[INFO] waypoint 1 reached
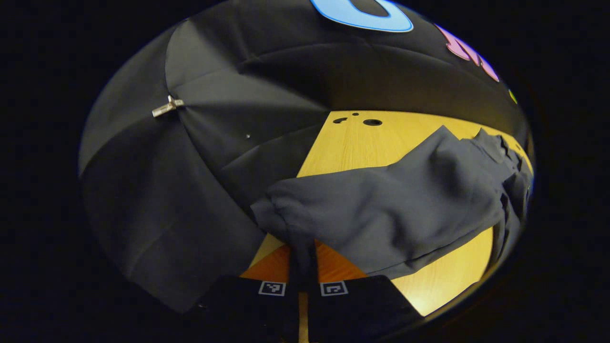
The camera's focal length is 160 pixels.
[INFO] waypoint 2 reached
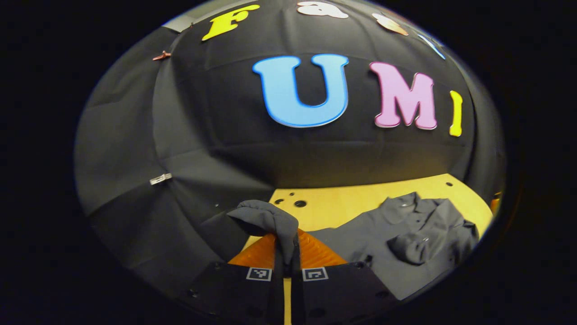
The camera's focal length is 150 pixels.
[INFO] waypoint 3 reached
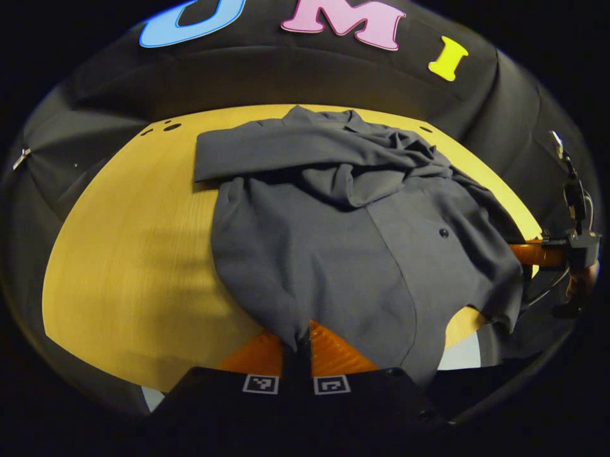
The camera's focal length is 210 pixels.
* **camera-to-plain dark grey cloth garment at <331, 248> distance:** 0.185m
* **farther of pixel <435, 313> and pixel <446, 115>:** pixel <446, 115>
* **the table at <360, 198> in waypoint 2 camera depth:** 0.525m
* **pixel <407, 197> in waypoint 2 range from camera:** 0.416m
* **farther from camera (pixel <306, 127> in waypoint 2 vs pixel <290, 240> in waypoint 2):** pixel <306, 127> in waypoint 2
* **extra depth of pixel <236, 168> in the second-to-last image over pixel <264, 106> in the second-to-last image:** 0.158m
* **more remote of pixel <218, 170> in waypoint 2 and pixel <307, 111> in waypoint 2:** pixel <218, 170> in waypoint 2
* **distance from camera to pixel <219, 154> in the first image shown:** 0.445m
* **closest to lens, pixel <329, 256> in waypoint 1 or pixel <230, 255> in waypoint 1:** pixel <329, 256> in waypoint 1
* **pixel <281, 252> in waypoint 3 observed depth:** 0.170m
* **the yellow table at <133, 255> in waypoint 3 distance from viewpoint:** 0.156m
